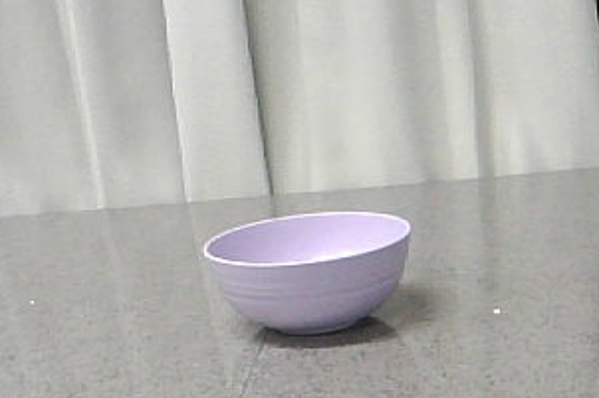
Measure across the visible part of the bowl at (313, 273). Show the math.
Physical size ~ 11.5 cm
Opposite edges: (213, 273), (401, 273)
Apparent size = 401 - 213 = 188 px
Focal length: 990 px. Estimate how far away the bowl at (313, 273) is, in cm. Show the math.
Depth = focal length * physical size / apparent size = 990 * 11.5 / 188 = 60.6 cm
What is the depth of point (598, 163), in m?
1.079
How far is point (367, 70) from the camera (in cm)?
106.3
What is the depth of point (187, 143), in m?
1.081
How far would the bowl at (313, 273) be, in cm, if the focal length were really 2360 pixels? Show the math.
Depth = focal length * physical size / apparent size = 2360 * 11.5 / 188 = 144.4 cm
